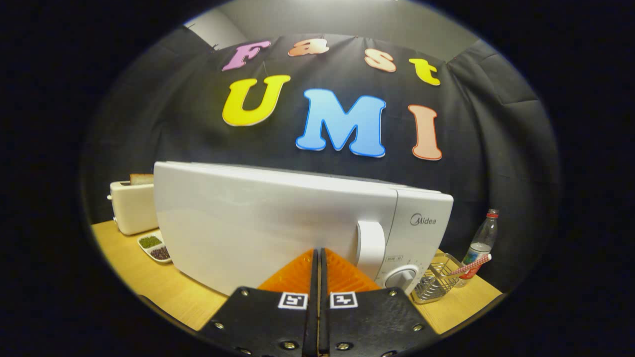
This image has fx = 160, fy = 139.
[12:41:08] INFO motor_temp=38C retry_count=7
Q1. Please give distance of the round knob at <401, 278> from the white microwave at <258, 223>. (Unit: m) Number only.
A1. 0.150

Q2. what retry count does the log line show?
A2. the retry count is 7.

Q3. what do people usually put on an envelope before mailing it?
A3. a postage stamp

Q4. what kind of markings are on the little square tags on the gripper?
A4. they have black and white blocky patterns, like fiducial markers.

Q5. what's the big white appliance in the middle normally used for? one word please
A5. heating

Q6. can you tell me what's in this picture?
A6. a fisheye view of a gripper in front of a white microwave on a wooden table, with colorful letters hung on a black curtain behind it.

